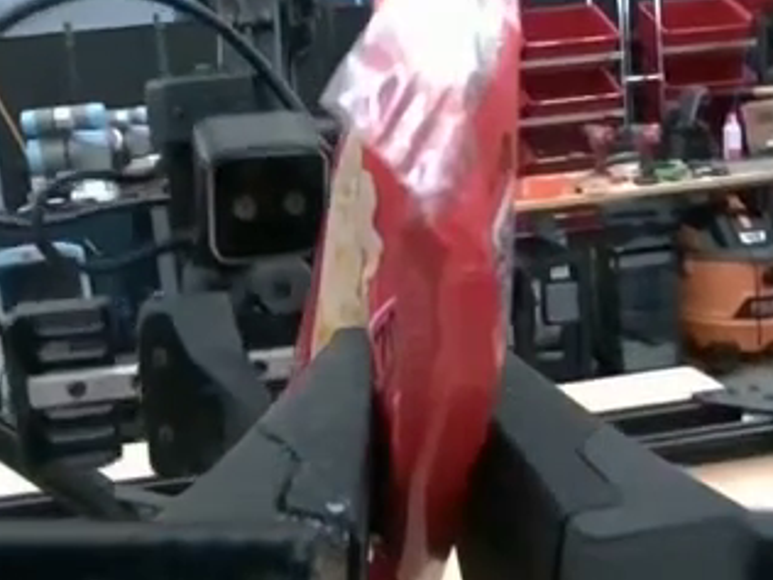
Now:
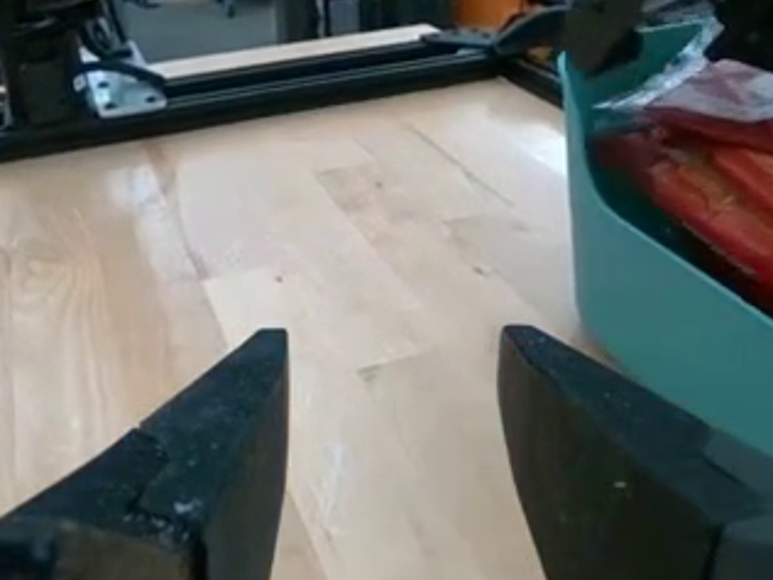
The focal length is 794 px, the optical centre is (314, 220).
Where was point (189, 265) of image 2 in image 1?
out of view
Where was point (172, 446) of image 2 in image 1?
on the gripper
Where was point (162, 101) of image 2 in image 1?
hidden
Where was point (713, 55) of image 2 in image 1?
out of view
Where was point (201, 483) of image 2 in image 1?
on the gripper
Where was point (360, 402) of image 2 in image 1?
out of view
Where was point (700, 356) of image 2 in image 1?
out of view
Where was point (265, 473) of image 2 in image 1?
on the gripper
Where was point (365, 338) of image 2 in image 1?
out of view
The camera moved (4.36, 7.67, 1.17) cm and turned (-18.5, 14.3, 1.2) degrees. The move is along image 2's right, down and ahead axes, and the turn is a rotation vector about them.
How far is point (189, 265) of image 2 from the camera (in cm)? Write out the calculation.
In image 1: out of view, so can't triangulate
Depth by eye ≈ 41.4 cm
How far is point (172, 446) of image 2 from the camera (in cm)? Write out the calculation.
In image 1: it moves with the camera, so can't triangulate
Depth by eye ≈ 7.0 cm
